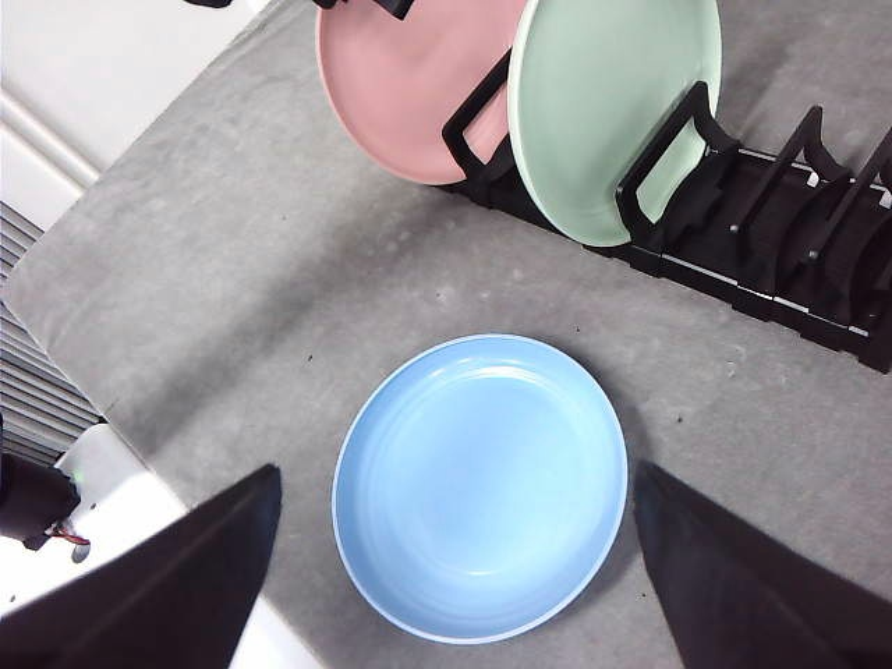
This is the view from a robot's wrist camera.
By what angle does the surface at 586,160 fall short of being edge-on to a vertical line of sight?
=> Roughly 14°
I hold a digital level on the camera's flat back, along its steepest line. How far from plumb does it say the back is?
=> Roughly 53°
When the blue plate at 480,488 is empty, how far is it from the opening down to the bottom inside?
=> Roughly 2 cm
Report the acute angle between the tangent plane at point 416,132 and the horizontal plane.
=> Roughly 49°
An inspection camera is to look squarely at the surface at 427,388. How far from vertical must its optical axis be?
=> Roughly 25°
